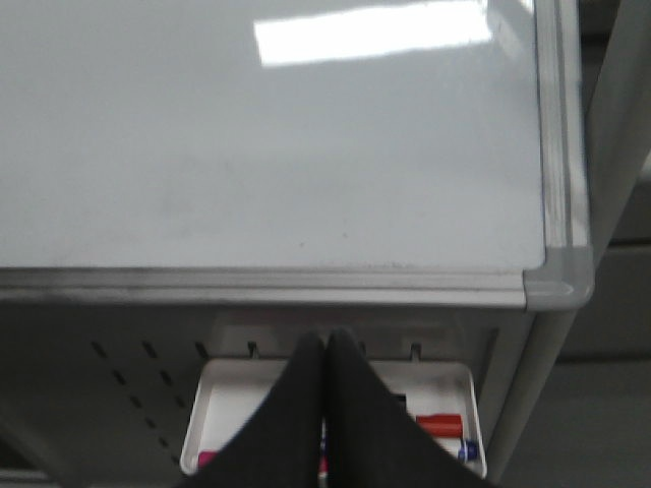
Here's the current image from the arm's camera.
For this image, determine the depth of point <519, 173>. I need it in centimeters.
24.5 cm.

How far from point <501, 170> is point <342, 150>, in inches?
3.1 in.

